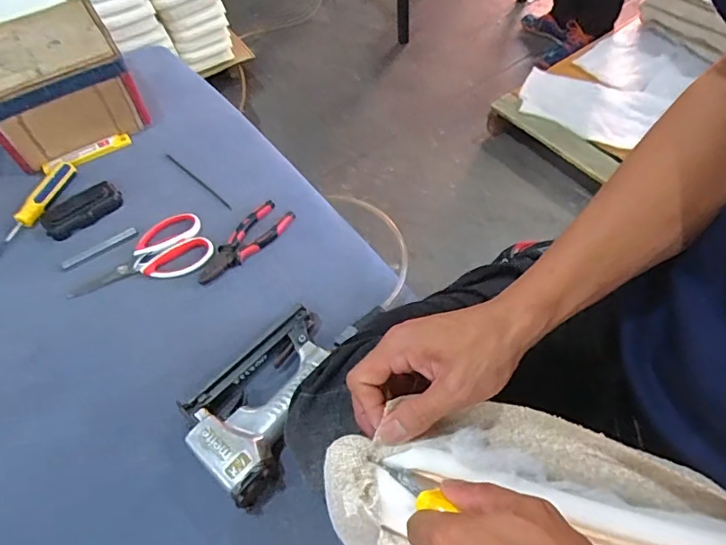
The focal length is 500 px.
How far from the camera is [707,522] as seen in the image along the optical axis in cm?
30.8

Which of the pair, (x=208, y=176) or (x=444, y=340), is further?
(x=208, y=176)

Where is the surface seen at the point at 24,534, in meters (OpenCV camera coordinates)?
(-0.355, 0.274, 0.528)

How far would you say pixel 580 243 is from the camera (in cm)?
33.4

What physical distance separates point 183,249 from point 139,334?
0.131 metres

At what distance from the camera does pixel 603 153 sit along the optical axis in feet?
5.246

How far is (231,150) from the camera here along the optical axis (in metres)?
0.828

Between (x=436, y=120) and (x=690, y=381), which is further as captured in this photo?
(x=436, y=120)

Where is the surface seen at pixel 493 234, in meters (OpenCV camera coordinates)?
(0.421, -0.122, 1.624)

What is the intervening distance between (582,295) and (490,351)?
7.5 cm

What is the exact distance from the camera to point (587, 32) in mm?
1936

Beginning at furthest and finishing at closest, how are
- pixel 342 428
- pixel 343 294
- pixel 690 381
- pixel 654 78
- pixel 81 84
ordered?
pixel 654 78, pixel 81 84, pixel 343 294, pixel 342 428, pixel 690 381

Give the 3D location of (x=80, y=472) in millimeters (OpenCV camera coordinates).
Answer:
(-306, 217, 546)

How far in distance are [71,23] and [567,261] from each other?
0.867 meters

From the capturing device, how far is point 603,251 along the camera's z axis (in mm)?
329

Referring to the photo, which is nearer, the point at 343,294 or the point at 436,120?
the point at 343,294

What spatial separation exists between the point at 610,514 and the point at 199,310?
49.4 cm

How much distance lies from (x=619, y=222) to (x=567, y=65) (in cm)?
174.4

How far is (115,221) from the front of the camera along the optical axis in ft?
2.361

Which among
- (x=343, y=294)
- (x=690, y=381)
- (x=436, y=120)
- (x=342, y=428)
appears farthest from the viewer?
(x=436, y=120)

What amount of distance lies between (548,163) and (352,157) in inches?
27.62

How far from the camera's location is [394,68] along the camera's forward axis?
7.019 ft

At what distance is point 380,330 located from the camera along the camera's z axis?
0.507 m
